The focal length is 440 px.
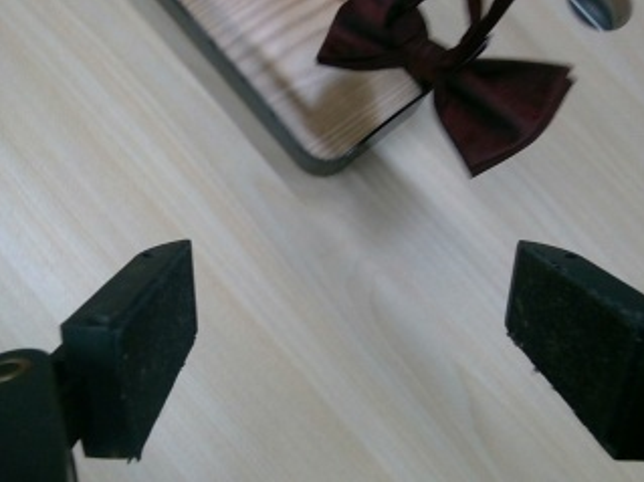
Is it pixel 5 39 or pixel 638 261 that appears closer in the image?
pixel 5 39

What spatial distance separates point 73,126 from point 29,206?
53mm

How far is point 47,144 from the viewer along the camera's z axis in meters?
0.251

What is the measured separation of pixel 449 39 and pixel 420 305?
17.9cm

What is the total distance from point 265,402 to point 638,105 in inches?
12.32

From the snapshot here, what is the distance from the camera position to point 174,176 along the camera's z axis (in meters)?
0.255

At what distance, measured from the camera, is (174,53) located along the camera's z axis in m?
0.269

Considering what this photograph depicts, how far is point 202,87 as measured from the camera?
26.7 centimetres

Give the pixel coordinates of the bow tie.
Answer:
(453, 79)

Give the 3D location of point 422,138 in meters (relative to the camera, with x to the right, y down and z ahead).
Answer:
(0.063, -0.065, 0.278)

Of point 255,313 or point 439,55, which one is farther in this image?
point 255,313

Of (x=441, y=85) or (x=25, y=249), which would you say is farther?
(x=25, y=249)

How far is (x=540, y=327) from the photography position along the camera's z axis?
0.090 m

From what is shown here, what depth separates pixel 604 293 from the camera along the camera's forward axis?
75mm

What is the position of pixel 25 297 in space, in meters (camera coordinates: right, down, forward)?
(-0.161, 0.031, 0.234)

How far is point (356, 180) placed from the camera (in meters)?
0.267

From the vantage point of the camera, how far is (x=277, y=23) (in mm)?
271

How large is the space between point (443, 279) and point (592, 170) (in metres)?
0.128
